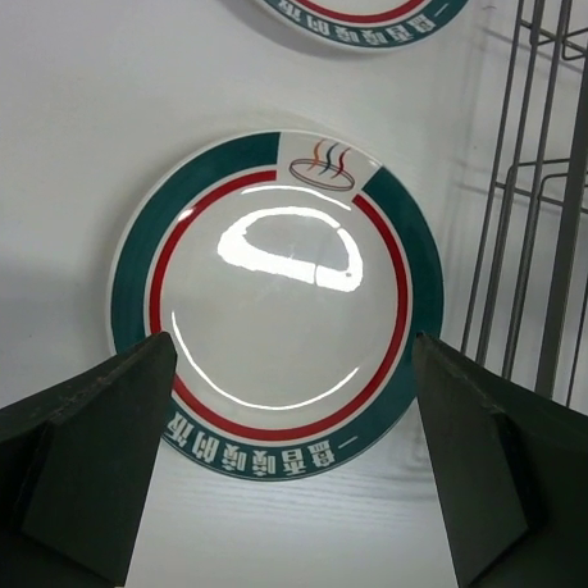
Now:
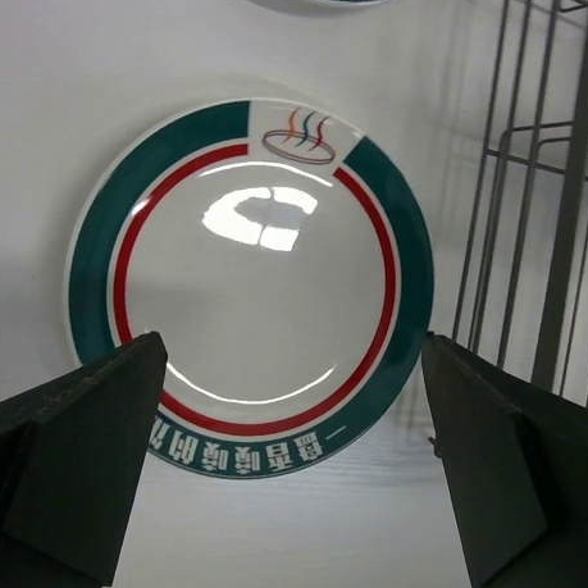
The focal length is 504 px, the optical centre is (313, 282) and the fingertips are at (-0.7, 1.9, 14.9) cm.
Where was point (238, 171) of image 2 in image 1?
[267, 193]
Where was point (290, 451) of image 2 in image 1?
[304, 457]
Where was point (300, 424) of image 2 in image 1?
[314, 432]
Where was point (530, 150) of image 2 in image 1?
[533, 184]
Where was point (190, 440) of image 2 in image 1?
[211, 441]
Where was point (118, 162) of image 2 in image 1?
[160, 183]
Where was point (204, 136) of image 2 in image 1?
[236, 163]
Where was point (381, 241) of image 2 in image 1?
[394, 261]
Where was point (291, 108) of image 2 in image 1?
[316, 139]
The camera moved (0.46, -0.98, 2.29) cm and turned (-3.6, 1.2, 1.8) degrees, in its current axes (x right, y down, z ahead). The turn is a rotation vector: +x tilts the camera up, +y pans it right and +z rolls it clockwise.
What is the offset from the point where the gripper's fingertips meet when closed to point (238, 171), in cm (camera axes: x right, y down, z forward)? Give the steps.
Match in image 1: (267, 193)
Lens distortion: small, but the point shifts too little to triangulate reliably
Depth by eye ≈ 26.6 cm
Right of the camera = (x - centre x) · depth / focal length = (238 - 313) · 26.6 / 504 = -4.0 cm
Down from the camera = (y - centre y) · depth / focal length = (171 - 282) · 26.6 / 504 = -5.9 cm
Offset = (right, down, depth) - fingertips = (-4.0, -5.9, 26.6) - (-0.7, 1.9, 14.9) = (-3.3, -7.8, 11.7) cm
If I closed now, would that point be between the fingertips? no
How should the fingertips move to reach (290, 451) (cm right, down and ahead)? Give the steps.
Match in image 1: (304, 457)
Lens distortion: small
Without the rotation = (304, 457) rotated by (3.6, -1.2, -1.8) degrees = (299, 423)
Parallax in y = 423 - 451 = -28 px
Pixels from centre = 423 - 282 = 141 px
Depth = (focal length · move down - pixels from centre · move ahead) / parallax = (504 · (-0.98) - 141 · 2.29) / (-28) = (-493.92 - 322.89) / (-28) = -816.81 / (-28) = 29.2 cm
Right of the camera = (x - centre x) · depth / focal length = (290 - 313) · 29.2 / 504 = -1.3 cm
Down from the camera = (y - centre y) · depth / focal length = (451 - 282) · 29.2 / 504 = 9.8 cm
Offset = (right, down, depth) - fingertips = (-1.3, 9.8, 29.2) - (-0.7, 1.9, 14.9) = (-0.6, 7.9, 14.3) cm
If I closed now, would that point be between the fingertips? no
